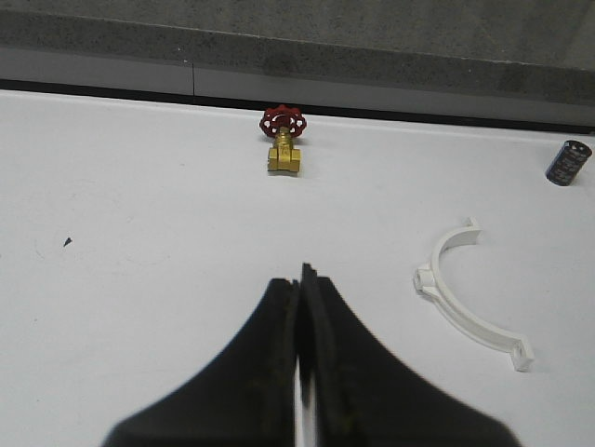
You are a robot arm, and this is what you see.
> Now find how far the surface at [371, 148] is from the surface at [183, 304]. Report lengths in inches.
11.7 in.
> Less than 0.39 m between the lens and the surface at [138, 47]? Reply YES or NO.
NO.
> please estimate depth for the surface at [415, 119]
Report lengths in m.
0.604 m.
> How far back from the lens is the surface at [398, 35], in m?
0.553 m.
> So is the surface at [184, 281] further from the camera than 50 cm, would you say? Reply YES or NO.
NO.
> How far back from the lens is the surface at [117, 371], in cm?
31.6 cm.
